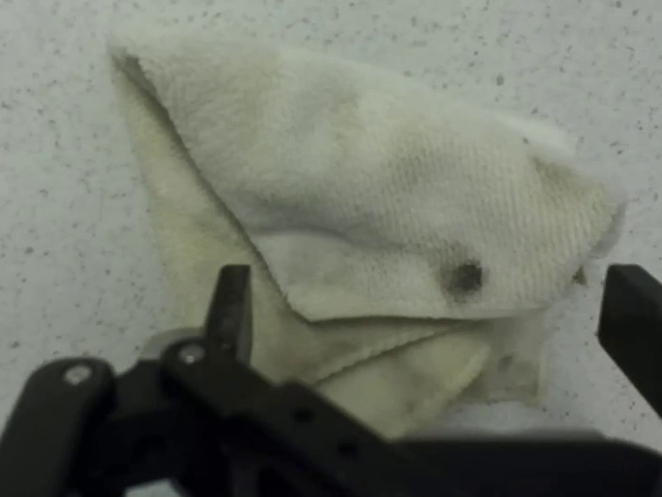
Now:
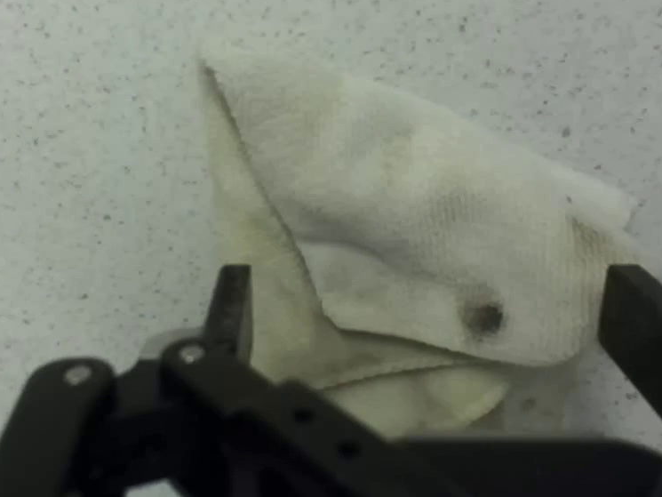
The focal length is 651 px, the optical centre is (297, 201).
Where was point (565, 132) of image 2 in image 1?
[499, 80]
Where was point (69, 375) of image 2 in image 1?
on the gripper
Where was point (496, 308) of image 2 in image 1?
[473, 264]
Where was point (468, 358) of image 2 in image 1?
[451, 323]
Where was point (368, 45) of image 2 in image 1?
[290, 18]
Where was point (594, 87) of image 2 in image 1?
[520, 31]
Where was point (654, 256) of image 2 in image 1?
[600, 190]
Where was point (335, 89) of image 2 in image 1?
[267, 65]
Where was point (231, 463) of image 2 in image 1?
on the gripper
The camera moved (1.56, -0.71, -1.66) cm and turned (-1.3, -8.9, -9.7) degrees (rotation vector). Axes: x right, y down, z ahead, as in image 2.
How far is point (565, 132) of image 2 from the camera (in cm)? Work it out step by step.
Same point in image 1: (499, 80)
Lens distortion: small
Corrected for the turn = (499, 80) rotated by (1.3, 8.9, 9.7) degrees = (638, 103)
Parallax in x = 638 - 565 = 73 px
Pixels from centre = 638 - 297 = 341 px
Depth = (focal length * move right - pixels from centre * move ahead) / parallax = (651 * 1.56 - 341 * (-1.66)) / 73 = (1015.56 - (-566.06)) / 73 = 1581.62 / 73 = 21.7 cm
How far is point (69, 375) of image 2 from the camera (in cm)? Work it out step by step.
Same point in image 1: it moves with the camera, so can't triangulate
Depth ≈ 10.6 cm
